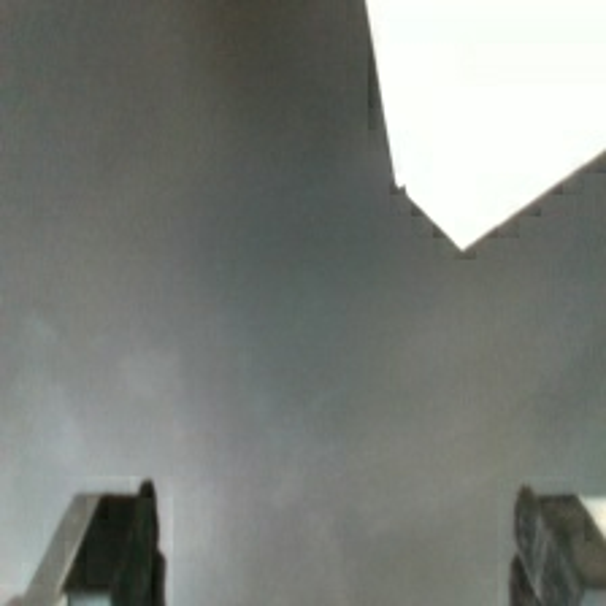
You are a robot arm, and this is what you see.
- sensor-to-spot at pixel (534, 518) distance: 77 mm
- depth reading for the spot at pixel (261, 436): 144 mm
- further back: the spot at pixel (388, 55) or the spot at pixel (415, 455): The spot at pixel (415, 455)
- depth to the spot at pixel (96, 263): 126 mm
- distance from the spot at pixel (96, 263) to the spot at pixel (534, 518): 117 mm
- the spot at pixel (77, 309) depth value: 128 mm
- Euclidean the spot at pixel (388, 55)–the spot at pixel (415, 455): 78 mm
